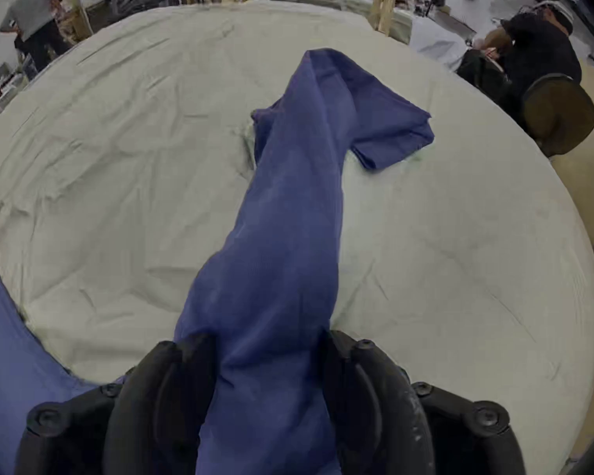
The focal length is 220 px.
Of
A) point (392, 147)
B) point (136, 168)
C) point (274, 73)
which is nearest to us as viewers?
point (136, 168)

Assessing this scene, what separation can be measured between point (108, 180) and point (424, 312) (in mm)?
210

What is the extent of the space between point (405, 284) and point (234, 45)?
0.997 feet

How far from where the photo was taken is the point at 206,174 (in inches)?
4.65

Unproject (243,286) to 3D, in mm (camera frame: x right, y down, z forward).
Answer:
(-21, 19, 84)

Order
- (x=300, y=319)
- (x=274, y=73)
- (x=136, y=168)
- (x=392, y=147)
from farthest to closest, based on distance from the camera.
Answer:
(x=274, y=73)
(x=392, y=147)
(x=136, y=168)
(x=300, y=319)

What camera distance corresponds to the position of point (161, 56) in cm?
18.3

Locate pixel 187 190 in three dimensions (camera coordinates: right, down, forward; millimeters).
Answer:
(-61, -27, 113)

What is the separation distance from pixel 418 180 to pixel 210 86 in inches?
7.26

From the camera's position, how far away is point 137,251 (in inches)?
3.76

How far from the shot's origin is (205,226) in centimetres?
10.6

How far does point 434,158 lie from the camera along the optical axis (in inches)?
6.04

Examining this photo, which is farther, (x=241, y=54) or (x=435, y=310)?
(x=241, y=54)

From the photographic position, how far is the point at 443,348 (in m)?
0.098

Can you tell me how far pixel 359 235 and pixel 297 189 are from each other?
0.149 ft

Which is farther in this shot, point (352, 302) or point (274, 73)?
point (274, 73)

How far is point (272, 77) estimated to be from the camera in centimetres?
16.8

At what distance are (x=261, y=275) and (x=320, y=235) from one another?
30 millimetres

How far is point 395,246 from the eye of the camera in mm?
117

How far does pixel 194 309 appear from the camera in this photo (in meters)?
0.083

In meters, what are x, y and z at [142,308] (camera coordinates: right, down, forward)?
(-0.076, 0.035, 0.088)

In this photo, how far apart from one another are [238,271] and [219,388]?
5.3cm

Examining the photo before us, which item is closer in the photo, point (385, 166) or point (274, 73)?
point (385, 166)
